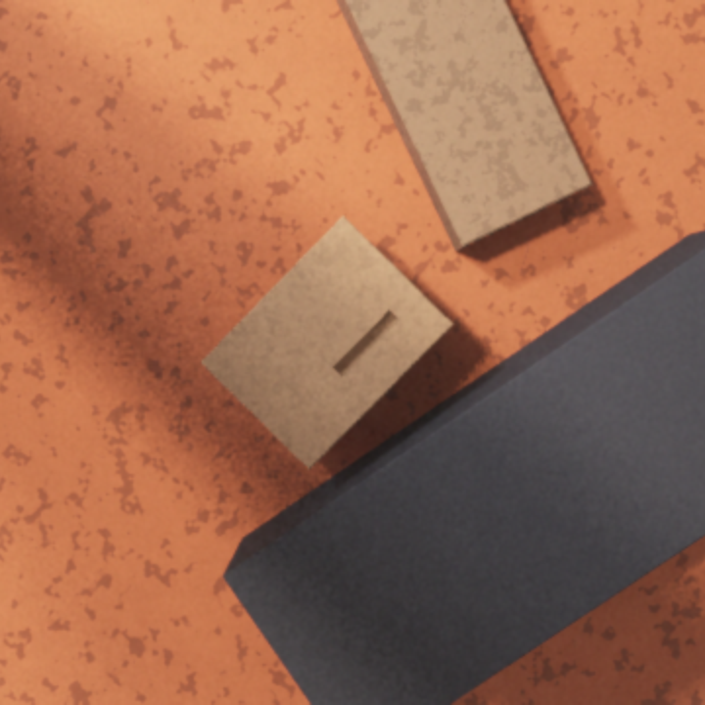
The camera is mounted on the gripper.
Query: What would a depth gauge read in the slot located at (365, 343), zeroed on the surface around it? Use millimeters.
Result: 4
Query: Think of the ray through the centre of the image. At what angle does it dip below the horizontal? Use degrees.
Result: 88
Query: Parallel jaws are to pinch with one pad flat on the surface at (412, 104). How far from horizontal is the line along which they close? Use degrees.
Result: 89
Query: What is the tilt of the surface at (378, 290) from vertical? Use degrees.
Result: 90
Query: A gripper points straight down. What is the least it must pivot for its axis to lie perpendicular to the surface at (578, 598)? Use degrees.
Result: 0
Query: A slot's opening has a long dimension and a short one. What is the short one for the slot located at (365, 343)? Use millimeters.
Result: 5
